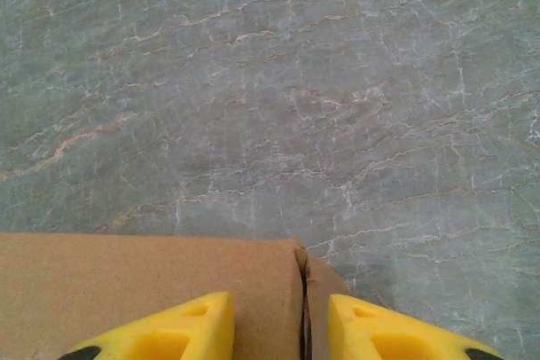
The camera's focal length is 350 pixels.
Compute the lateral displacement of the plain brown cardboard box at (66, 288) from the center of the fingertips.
3.1 inches left
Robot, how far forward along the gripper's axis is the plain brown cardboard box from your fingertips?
roughly 1.0 inches
